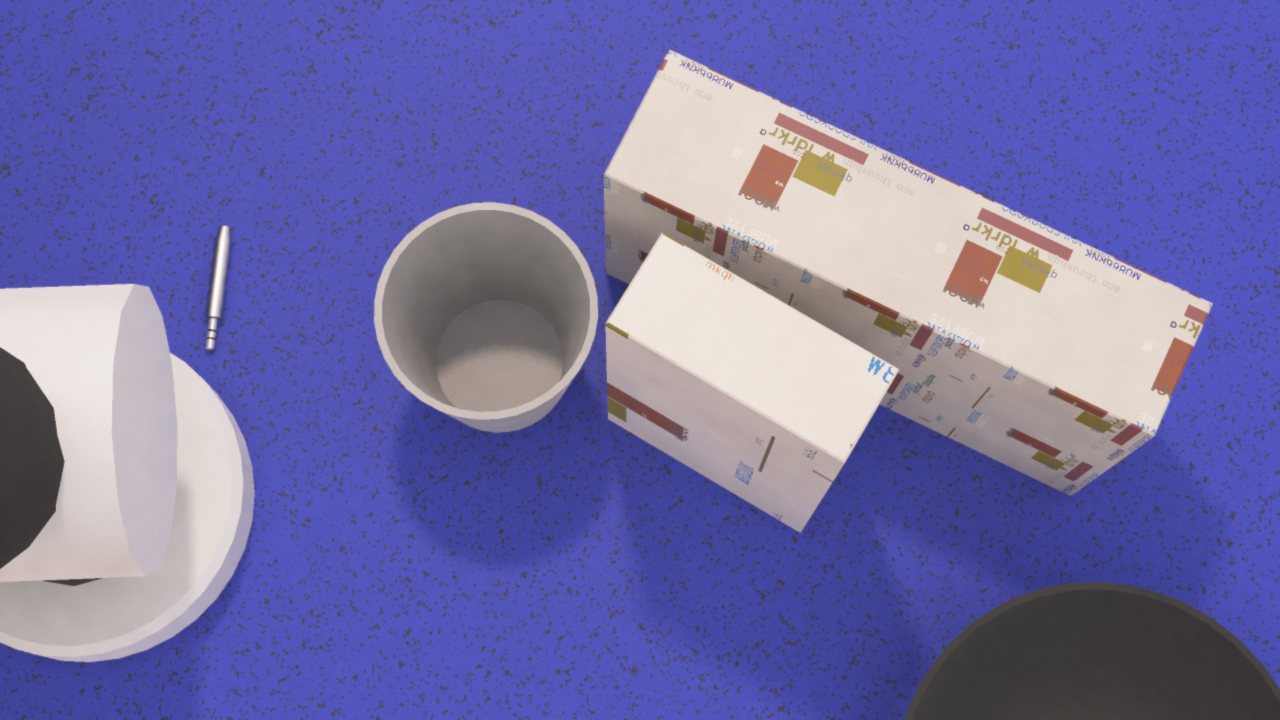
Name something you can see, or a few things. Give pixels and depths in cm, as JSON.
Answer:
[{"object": "box", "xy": [737, 382], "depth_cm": 70.9}, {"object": "plug", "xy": [218, 282], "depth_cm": 88.7}]

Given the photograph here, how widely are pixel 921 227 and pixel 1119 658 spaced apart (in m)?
0.218

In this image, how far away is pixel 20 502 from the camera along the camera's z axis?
2.052 ft

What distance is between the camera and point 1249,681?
826 millimetres

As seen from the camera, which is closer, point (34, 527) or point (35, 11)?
point (34, 527)

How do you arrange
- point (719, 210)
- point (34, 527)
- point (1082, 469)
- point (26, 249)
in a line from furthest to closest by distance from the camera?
point (26, 249), point (1082, 469), point (719, 210), point (34, 527)

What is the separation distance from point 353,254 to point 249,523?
4.98 inches

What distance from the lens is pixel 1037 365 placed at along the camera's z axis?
2.448ft

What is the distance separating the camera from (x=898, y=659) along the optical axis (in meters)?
0.863

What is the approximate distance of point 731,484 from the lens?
2.823 feet

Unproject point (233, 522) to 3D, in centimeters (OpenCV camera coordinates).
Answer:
(-16.7, 6.7, 84.0)

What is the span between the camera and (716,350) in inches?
27.99

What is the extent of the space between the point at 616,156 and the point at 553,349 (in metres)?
0.146

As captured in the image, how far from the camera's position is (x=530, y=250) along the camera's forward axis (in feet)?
2.731

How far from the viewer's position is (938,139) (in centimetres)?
91.3

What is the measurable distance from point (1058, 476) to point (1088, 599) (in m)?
0.055

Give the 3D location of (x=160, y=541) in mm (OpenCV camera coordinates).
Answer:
(-173, 66, 739)

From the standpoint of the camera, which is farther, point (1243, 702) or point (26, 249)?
point (26, 249)
